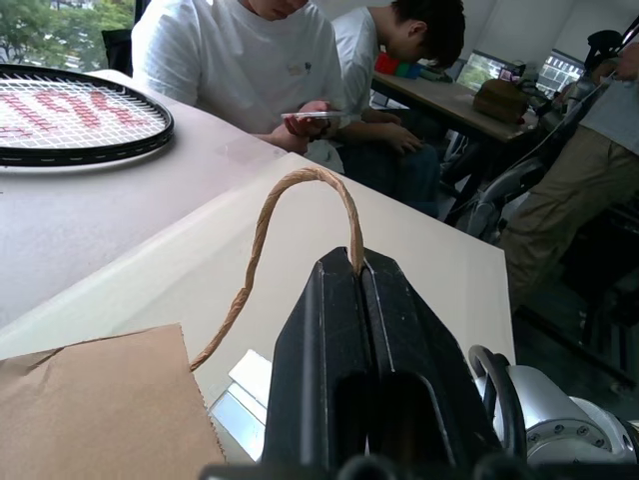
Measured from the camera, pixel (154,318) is 12 in away.
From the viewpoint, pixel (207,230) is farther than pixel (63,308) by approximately 5 in.
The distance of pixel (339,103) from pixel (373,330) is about 38 in.
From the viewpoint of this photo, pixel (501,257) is 23 in away.
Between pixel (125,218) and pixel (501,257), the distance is 20 in.
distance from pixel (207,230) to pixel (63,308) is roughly 6 in
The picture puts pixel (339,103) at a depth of 38 in.
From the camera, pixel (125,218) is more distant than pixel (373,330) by 13 in.
